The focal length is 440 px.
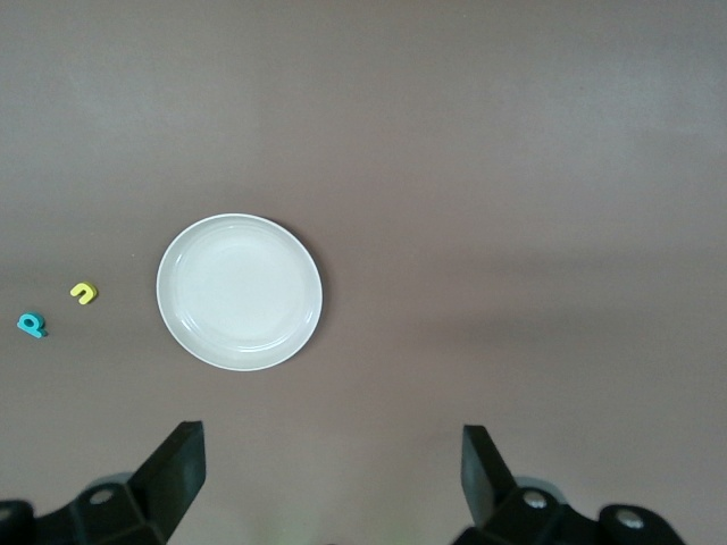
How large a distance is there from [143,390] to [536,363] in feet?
1.738

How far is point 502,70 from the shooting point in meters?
0.502

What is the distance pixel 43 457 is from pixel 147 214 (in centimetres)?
38.4

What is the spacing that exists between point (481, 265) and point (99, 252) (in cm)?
47.5

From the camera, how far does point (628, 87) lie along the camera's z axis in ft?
1.673

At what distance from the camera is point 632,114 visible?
1.697 ft

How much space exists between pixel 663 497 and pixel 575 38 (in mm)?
656

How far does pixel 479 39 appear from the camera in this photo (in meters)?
0.493

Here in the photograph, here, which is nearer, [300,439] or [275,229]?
[275,229]

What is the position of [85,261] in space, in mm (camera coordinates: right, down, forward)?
(-348, -16, 541)

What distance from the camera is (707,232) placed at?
0.554 meters

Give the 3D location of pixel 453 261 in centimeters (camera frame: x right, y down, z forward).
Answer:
(11.0, -1.6, 55.5)

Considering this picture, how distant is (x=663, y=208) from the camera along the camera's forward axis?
54.5cm

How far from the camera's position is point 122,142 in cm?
50.8

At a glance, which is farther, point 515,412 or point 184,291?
point 515,412

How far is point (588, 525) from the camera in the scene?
0.102 metres

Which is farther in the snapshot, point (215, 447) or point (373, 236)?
point (215, 447)
